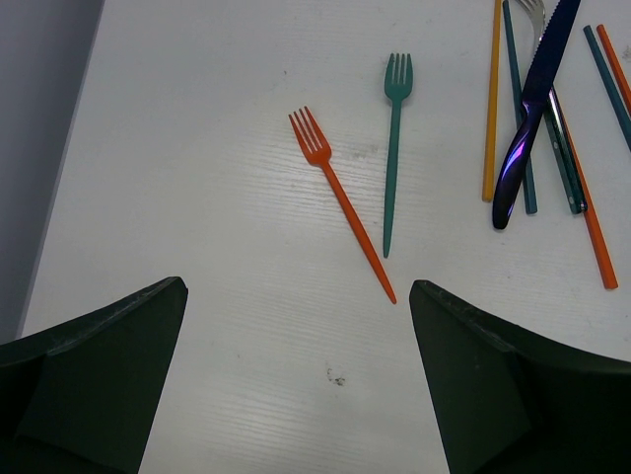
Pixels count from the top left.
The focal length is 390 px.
I'm trying to tell which is farther from the camera, the surface at (277,424) or the surface at (159,288). Answer in a sentence.
Answer:
Depth comparison of the surface at (277,424) and the surface at (159,288): the farther is the surface at (277,424).
How far does the camera sit from the surface at (558,267)? Answer in a sentence.
Answer:
The surface at (558,267) lies at roughly 11.6 inches from the camera.
So how far away from us is the surface at (393,431) in this picture? Answer in a sentence.
Answer:
From where the picture was taken, the surface at (393,431) is about 11.5 inches away.
Which object has the greater depth, the surface at (470,276) or the surface at (542,362)? Answer in a sentence.
Answer:
Of the pair the surface at (470,276) and the surface at (542,362), the one farther out is the surface at (470,276).
distance camera the surface at (454,61)
Answer in a sentence.
Answer:
The distance between the lens and the surface at (454,61) is 12.8 inches.
Please determine how far apart the surface at (470,276) and the surface at (393,431) are. Answer in a sentence.
Answer:
The 3D distance between the surface at (470,276) and the surface at (393,431) comes to 5.2 inches.
